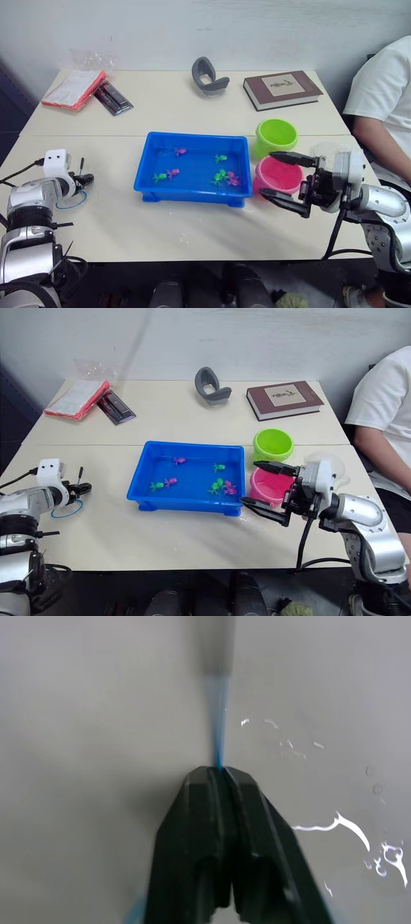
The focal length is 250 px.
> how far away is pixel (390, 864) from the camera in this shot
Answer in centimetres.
11.0 centimetres
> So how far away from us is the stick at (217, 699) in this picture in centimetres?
9.5 centimetres
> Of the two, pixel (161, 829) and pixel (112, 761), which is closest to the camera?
pixel (161, 829)
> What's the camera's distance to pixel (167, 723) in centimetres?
9.4 centimetres
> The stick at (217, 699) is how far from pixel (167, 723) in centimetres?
2.1 centimetres
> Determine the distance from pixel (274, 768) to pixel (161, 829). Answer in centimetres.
5.7 centimetres
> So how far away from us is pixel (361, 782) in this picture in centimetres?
10.8 centimetres
